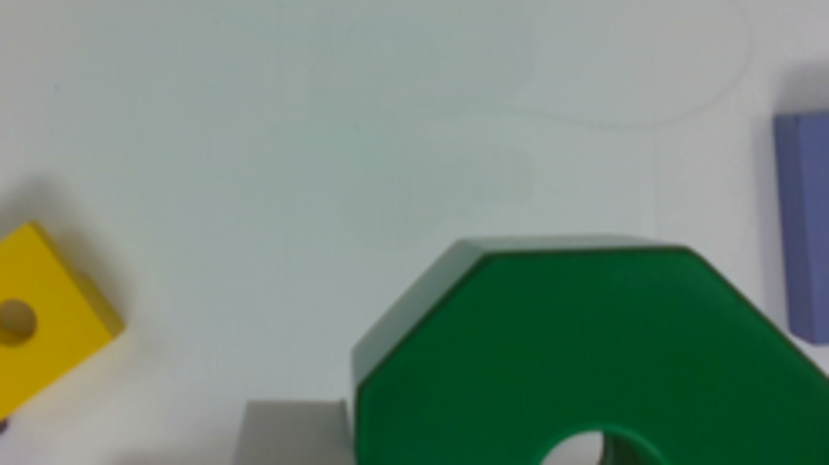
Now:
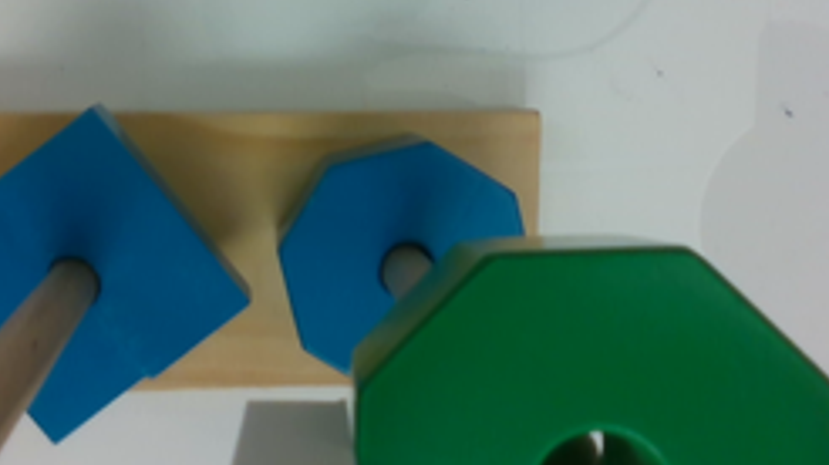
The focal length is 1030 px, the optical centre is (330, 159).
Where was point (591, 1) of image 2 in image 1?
out of view
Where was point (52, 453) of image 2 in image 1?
out of view
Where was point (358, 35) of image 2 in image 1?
hidden
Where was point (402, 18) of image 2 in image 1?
hidden
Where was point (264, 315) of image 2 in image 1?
out of view
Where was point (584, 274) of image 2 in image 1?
on the gripper
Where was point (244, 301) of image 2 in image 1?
out of view
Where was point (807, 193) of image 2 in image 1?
out of view
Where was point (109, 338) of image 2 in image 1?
out of view
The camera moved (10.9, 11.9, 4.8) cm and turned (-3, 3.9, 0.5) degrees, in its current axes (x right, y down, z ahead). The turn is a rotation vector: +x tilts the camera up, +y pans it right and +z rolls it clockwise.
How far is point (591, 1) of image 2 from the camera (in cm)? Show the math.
In image 1: out of view, so can't triangulate
Estimated depth ≈ 33.7 cm
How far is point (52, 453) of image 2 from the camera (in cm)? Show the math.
In image 1: out of view, so can't triangulate
Estimated depth ≈ 34.3 cm
